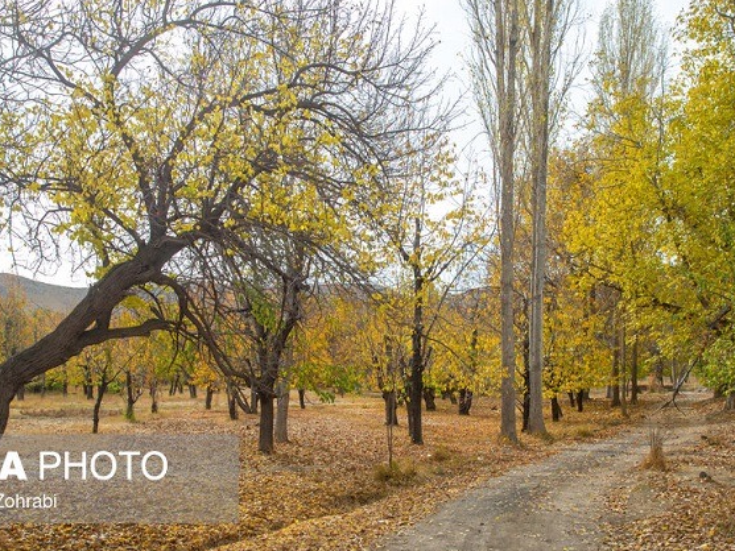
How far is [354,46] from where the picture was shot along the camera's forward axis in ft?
25.9

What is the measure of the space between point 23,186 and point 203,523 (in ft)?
17.9

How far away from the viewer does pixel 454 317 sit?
19510 mm

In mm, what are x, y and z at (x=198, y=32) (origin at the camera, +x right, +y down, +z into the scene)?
(-2046, -2961, 7805)

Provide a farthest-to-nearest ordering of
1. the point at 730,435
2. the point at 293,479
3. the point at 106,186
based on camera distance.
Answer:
the point at 730,435
the point at 293,479
the point at 106,186

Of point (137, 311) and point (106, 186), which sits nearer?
point (106, 186)

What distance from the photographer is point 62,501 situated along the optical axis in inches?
414

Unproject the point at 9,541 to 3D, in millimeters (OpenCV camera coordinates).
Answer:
(-4602, 3431, 8377)

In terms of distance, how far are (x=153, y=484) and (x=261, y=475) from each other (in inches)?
82.6

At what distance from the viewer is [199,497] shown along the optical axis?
1087 cm

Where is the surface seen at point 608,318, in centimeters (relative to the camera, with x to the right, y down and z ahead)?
(997, 177, 2558)

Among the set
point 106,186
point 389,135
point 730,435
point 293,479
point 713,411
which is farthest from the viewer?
point 713,411

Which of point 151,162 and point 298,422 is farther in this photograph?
point 298,422

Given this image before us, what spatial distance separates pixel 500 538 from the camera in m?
7.75

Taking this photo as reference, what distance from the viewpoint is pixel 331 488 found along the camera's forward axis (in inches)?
464

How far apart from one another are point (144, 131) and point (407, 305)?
3.70 meters

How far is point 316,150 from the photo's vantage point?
734 centimetres

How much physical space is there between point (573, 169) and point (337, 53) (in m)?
18.6

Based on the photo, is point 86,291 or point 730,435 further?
point 730,435

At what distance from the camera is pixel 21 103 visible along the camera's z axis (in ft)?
23.0

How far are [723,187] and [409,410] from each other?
10122mm

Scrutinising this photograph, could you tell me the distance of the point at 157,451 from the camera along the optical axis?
52.1 feet

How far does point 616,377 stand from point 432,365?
829cm
